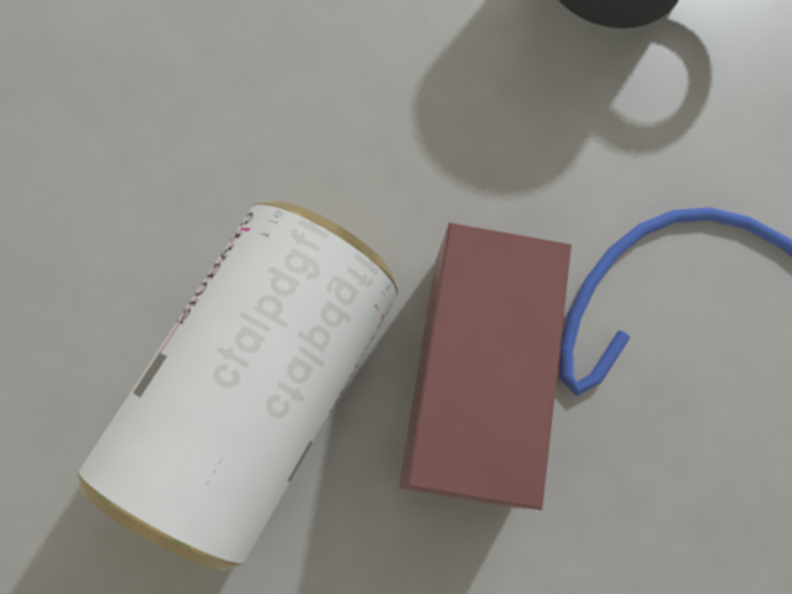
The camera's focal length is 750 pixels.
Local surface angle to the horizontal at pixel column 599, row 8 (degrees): 90
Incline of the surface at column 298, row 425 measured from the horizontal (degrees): 57
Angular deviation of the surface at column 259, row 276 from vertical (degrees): 75
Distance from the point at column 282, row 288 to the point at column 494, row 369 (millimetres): 81
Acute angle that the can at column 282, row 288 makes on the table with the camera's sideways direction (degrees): 61
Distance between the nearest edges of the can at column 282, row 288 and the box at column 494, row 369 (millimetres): 14
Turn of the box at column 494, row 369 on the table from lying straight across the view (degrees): 80
